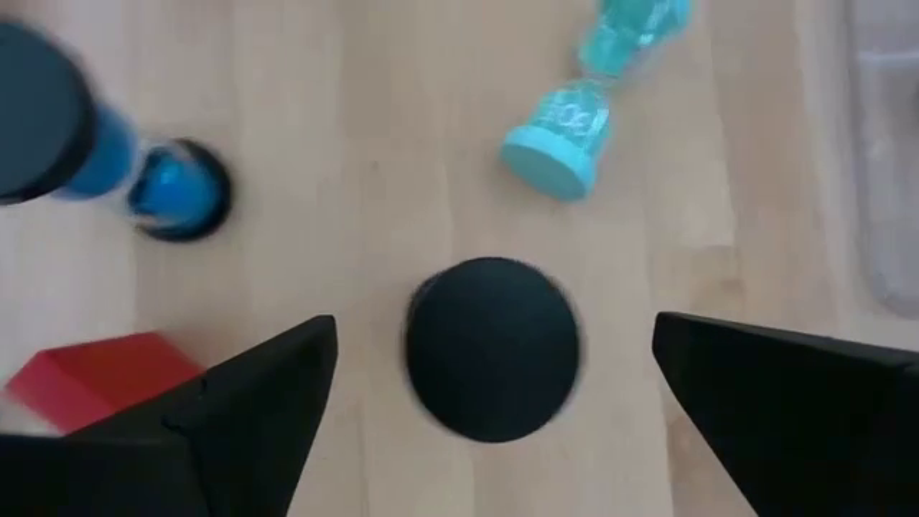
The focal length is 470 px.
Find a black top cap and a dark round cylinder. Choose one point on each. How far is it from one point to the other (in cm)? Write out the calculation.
Black top cap: pixel (46, 98), depth ≈ 11.1 cm
Dark round cylinder: pixel (493, 342), depth ≈ 11.5 cm
Offset across the image ≈ 12.3 cm
Depth offset = 11.5 - 11.1 = 0.4 cm
Total distance = √(offset across the image² + depth offset²) = √(12.3² + 0.4²) = 12.3 cm
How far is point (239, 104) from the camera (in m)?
0.213
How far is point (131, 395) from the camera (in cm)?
15.5
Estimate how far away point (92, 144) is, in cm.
11.7
